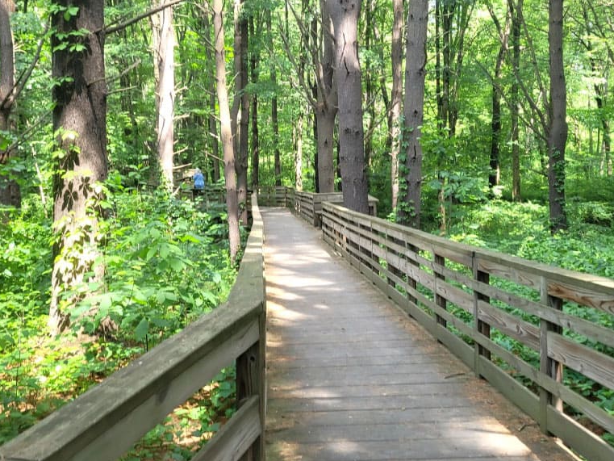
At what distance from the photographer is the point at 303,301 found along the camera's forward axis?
28.3ft

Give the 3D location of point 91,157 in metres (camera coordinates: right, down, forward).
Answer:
(-2.33, -0.80, 6.42)

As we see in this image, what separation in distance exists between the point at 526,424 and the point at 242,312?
98.1 inches

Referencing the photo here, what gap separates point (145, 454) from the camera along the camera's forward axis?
4.10 metres

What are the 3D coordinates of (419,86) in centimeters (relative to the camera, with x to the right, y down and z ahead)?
(251, -319, 1277)

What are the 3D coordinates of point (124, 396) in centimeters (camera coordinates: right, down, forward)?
(-53, 48, 178)

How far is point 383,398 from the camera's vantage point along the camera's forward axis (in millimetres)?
4867

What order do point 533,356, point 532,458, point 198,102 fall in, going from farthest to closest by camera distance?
point 198,102 > point 533,356 > point 532,458

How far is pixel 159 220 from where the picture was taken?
258 inches

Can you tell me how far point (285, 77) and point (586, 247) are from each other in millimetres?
18446

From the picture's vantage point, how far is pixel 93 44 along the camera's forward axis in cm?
631

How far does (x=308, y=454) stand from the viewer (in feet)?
12.9

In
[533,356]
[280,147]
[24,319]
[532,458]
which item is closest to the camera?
[532,458]

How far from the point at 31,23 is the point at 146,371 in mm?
16091

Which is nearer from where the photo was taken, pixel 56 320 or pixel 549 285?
pixel 549 285

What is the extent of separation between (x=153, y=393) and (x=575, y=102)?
41.5m

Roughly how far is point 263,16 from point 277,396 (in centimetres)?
2478

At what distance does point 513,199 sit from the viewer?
2792cm

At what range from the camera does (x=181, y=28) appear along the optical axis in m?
23.7

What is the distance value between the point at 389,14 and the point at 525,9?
7036 mm

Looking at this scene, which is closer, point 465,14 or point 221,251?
point 221,251

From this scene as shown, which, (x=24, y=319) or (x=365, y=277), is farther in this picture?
(x=365, y=277)

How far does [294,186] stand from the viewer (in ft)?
142
